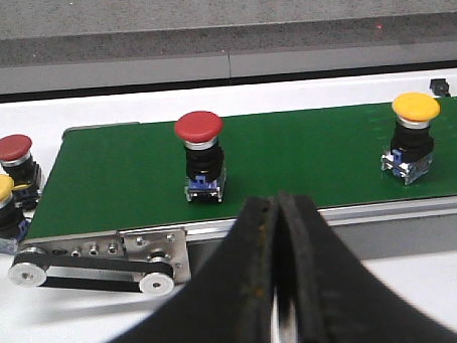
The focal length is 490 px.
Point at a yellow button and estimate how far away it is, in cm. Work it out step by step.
Pixel: (413, 107)
Edge pixels: (393, 107), (439, 107)
Span in pixels = 439 - 393 = 46 px
Real span: about 3.7 cm
Distance from the camera = focal length * real span / span in pixels = 490 * 3.7 / 46 = 39.4 cm
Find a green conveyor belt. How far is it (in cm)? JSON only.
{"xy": [118, 175], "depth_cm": 45.6}
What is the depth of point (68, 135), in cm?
50.9
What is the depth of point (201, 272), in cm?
8.2
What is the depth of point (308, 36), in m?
0.676
